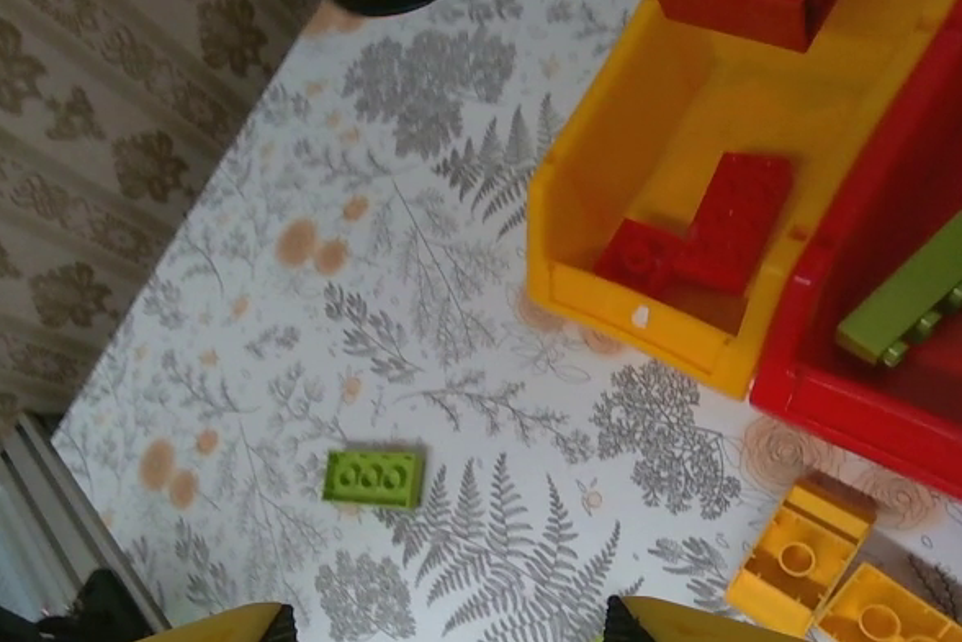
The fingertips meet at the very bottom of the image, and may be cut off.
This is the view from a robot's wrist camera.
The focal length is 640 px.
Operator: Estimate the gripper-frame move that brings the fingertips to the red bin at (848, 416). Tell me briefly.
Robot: Move 6.1 inches right, 1.6 inches down and 5.7 inches forward.
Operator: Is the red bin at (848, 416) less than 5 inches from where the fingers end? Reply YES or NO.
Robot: NO
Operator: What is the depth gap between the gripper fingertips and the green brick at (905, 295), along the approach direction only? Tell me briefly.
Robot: 6.6 inches.
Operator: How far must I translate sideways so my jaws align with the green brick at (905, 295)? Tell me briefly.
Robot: It's 7.1 inches right.
